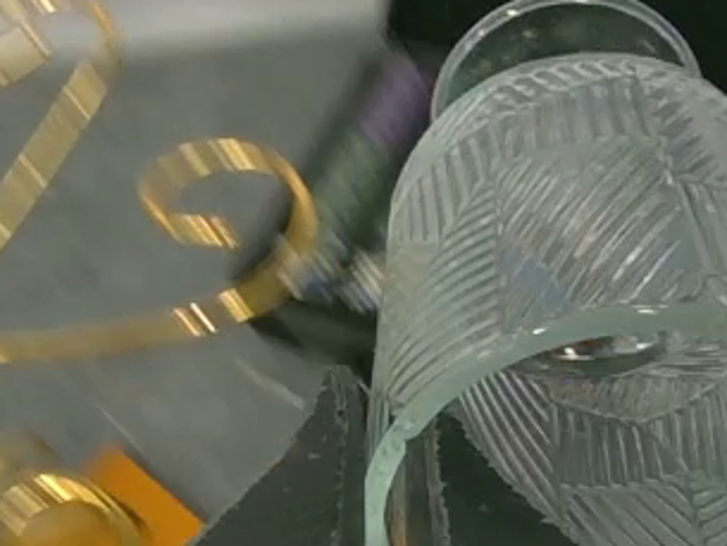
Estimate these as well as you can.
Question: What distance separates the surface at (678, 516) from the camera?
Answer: ~14.6 centimeters

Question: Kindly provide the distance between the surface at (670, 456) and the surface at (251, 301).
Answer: ~46.6 centimeters

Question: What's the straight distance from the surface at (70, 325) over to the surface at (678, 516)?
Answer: ~57.2 centimeters

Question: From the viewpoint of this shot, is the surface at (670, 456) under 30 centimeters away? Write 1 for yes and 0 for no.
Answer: 1

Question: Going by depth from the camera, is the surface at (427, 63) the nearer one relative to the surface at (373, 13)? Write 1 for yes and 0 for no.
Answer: 1

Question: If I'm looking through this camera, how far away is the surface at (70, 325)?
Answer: ~66.8 centimeters

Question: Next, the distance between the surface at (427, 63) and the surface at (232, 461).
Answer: ~28.8 centimeters

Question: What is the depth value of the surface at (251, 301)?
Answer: ~60.3 centimeters

